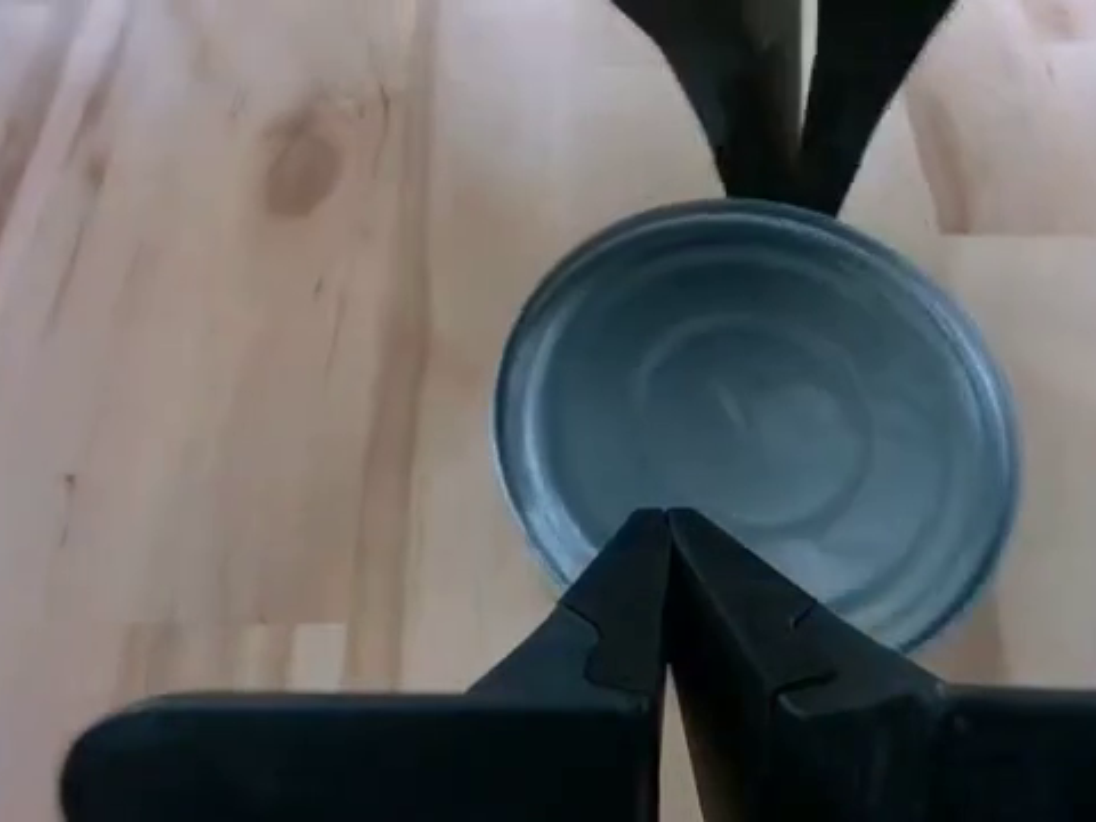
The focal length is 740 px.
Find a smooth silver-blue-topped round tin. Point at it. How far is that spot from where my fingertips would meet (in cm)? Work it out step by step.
Where the fingertips would meet: at (671, 547), depth ~ 11.0 cm
Smooth silver-blue-topped round tin: at (747, 377), depth ~ 13.3 cm
Forward = object depth - fingertip depth = 13.3 - 11.0 = 2.3 cm
Right of the fingertips ~ 1.6 cm
Down from the fingertips ~ -2.6 cm
Total distance = sqrt(forward**2 + right**2 + down**2) = sqrt(2.3**2 + 1.6**2 + (-2.6)**2) = 3.8 cm
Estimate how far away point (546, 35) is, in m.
0.20
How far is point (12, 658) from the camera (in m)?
0.13
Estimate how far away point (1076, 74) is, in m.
0.20
